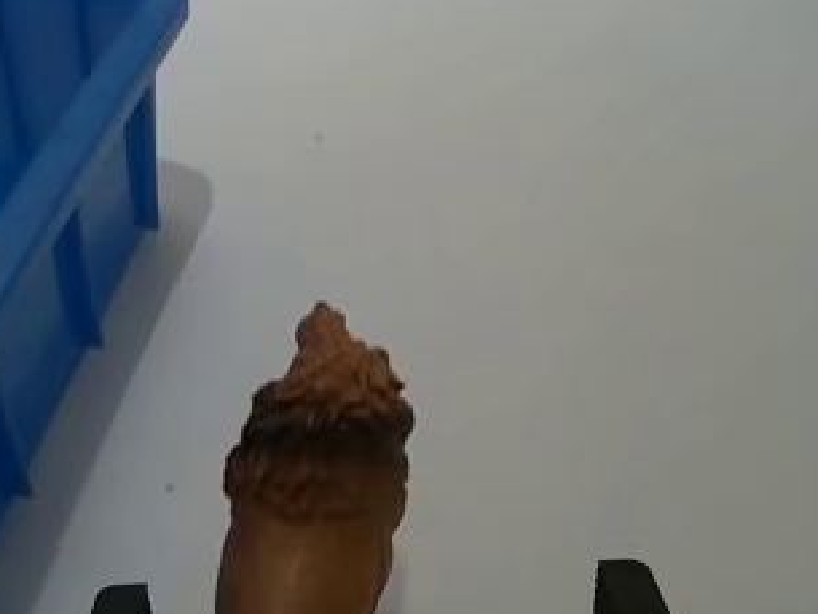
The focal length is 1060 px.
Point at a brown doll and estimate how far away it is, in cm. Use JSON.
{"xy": [301, 561], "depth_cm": 18.1}
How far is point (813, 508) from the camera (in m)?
0.27
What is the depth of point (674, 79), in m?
0.39
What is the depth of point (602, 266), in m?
0.32
